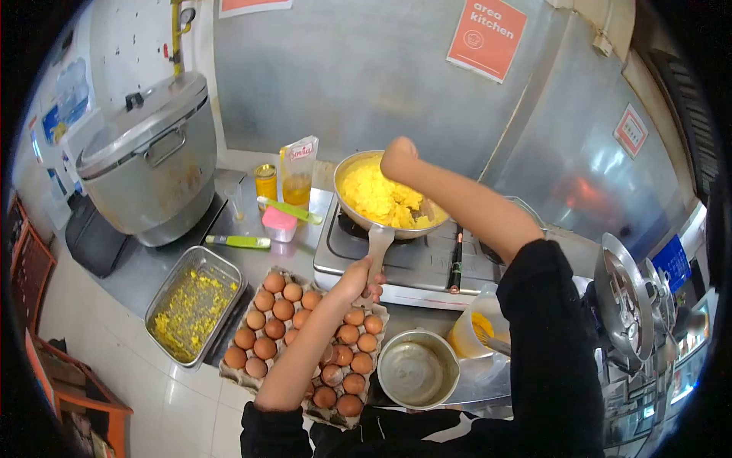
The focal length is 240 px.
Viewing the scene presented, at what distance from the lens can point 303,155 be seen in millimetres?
609

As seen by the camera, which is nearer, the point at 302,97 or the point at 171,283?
the point at 171,283

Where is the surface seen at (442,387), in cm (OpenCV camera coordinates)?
(18.8, 37.2, 46.4)

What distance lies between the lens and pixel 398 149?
34.9cm

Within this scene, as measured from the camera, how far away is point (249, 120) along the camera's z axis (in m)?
0.759

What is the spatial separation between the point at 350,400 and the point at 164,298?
53.2 centimetres

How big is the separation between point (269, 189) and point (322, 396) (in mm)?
575

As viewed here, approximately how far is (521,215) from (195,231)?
87.5 cm

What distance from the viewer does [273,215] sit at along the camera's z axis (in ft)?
2.046

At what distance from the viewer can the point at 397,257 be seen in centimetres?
57.9

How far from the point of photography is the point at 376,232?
18.44 inches

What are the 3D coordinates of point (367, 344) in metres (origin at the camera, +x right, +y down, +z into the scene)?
(0.003, 0.227, 0.452)

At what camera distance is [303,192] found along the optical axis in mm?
690

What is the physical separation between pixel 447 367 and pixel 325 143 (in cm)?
87.2

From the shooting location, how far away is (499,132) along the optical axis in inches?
27.52

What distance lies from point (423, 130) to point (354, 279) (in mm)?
652

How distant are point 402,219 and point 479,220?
350 mm

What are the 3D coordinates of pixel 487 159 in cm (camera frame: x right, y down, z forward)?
(48.1, -30.0, 80.5)

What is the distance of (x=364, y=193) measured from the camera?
0.596m

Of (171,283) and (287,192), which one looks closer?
(171,283)
